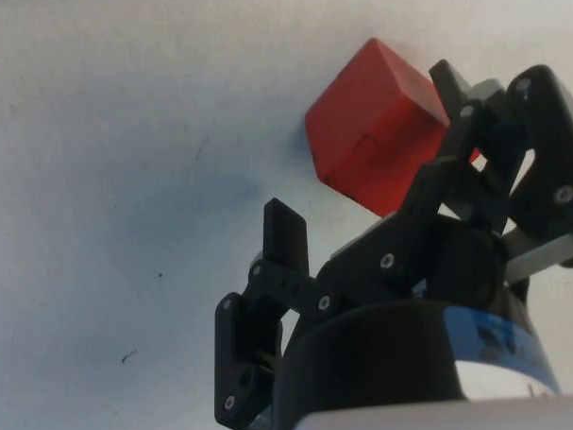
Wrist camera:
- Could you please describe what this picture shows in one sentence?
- A black robotic gripper with open fingers is over a pale surface, with a red block near one of its fingers.
- How far is the spot at (154, 25) from where the picture was taken?
- approximately 23.6 cm
- Give the 3D distance separating the matt red cube at (369, 125) and the spot at (85, 126).
- approximately 13.0 cm
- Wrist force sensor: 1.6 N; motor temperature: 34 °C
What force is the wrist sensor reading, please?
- 1.6 N
- Am I right that the spot at (85, 126) is closer to the camera than the matt red cube at (369, 125), or not? Write 1 for yes and 0 for no.
- 0
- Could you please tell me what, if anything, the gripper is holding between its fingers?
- Nothing; its fingers are open.
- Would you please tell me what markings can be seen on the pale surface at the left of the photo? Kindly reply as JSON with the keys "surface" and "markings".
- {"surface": "pale tabletop", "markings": "a few small dark specks and faint scuffs"}
